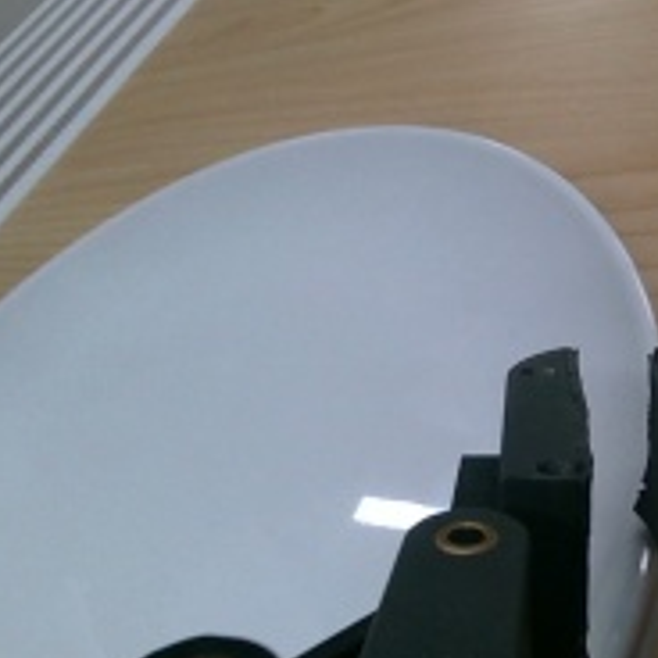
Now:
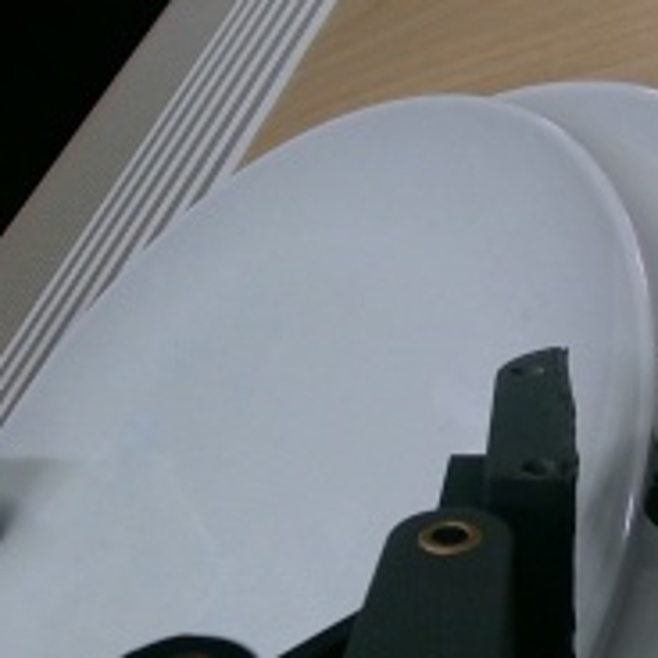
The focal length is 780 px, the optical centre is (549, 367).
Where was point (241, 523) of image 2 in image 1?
[45, 539]
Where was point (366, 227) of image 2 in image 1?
[212, 258]
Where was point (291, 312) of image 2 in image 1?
[121, 331]
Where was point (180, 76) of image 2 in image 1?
out of view
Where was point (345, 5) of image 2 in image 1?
[193, 21]
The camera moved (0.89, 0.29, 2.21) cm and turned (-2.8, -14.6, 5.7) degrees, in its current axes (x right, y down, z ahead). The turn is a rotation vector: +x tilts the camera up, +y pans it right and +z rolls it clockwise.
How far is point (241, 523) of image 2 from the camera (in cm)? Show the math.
In image 1: (45, 539)
Lens distortion: small
Without the rotation = (45, 539) rotated by (2.8, 14.6, -5.7) degrees = (309, 516)
Disparity in x = 309 - 241 = 68 px
Pixels from centre = 309 - 549 = -240 px
Depth = (focal length · move right - pixels from centre · move ahead) / disparity = (780 · 0.89 - (-240) · 2.21) / 68 = (694.2 - (-530.4)) / 68 = 1224.6 / 68 = 18.0 cm
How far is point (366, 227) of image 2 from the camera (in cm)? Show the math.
In image 1: (212, 258)
Lens distortion: small
Without the rotation = (212, 258) rotated by (2.8, 14.6, -5.7) degrees = (417, 251)
Disparity in x = 417 - 366 = 51 px
Pixels from centre = 417 - 549 = -132 px
Depth = (focal length · move right - pixels from centre · move ahead) / disparity = (780 · 0.89 - (-132) · 2.21) / 51 = (694.2 - (-291.72)) / 51 = 985.92 / 51 = 19.3 cm
